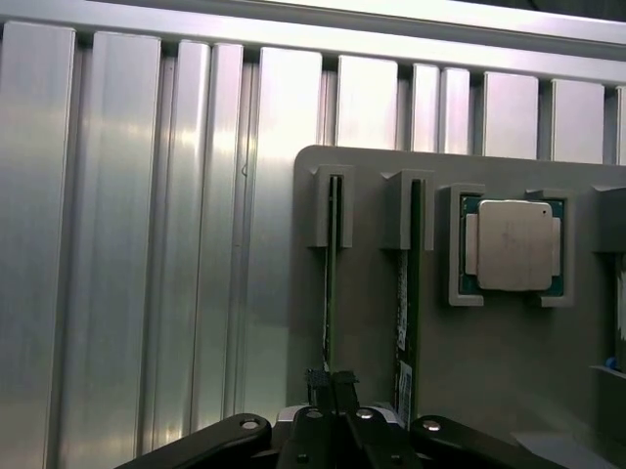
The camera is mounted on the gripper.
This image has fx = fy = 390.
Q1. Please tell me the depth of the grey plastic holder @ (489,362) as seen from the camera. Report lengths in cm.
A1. 19.2

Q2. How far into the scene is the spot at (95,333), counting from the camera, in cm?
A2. 18.0

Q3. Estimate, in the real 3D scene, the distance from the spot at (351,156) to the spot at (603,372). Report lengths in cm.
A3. 17.0

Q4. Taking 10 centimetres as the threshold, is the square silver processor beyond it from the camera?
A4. yes

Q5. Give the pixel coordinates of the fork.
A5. fork not found

